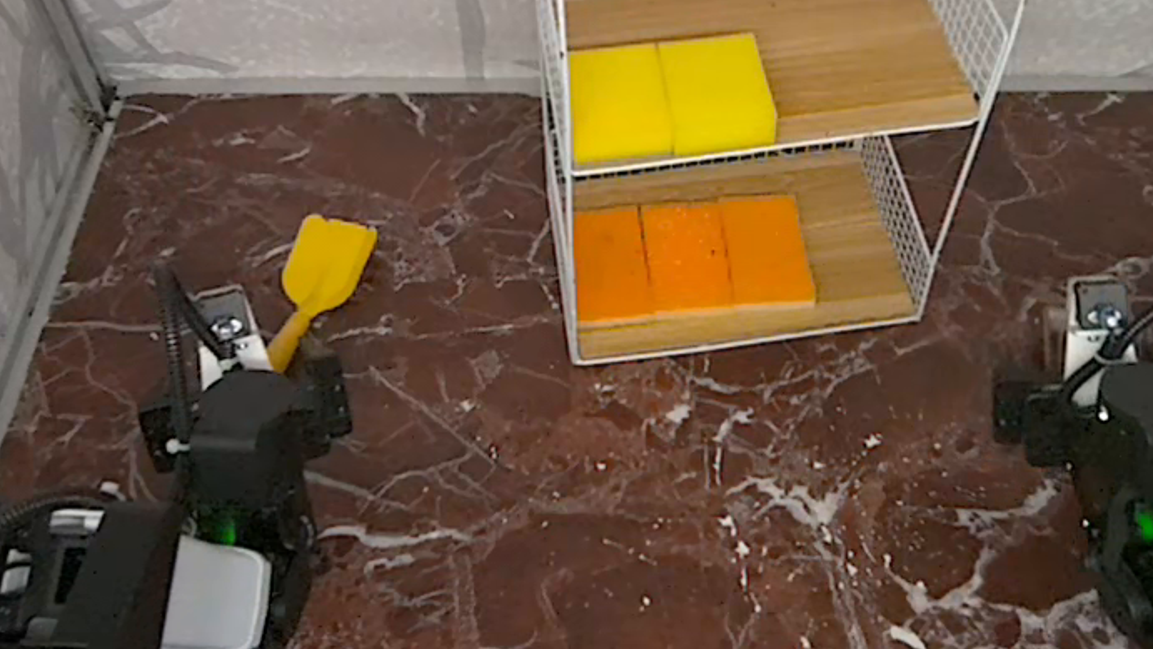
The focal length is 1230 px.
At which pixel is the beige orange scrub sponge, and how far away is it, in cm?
(629, 259), 106.8 cm
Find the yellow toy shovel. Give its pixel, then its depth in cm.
(327, 264), 109.2 cm
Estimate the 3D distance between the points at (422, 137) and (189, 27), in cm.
25.9
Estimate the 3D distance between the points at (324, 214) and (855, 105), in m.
0.512
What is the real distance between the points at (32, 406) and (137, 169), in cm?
25.6
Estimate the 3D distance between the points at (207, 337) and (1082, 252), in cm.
75.5
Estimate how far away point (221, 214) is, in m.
1.140
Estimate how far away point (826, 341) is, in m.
1.055
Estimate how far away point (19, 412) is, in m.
1.012
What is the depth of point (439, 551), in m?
0.929
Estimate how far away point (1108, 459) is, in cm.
75.5
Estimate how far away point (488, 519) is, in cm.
94.5
